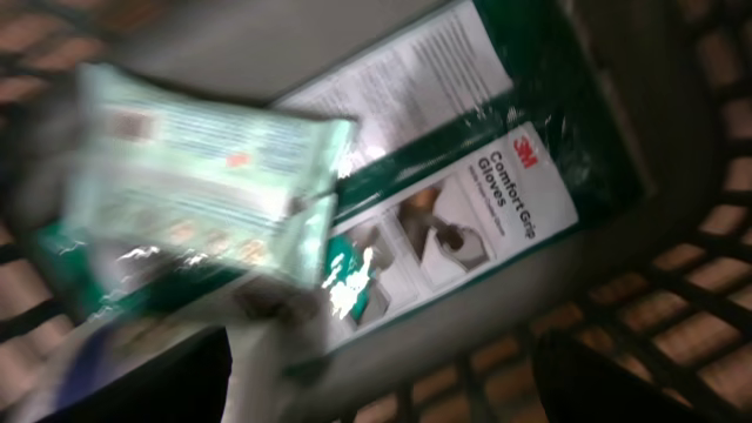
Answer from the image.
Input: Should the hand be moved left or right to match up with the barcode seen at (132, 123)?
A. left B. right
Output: A. left
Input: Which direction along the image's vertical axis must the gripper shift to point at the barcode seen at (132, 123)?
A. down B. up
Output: B. up
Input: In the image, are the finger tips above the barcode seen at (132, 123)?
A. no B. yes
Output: A. no
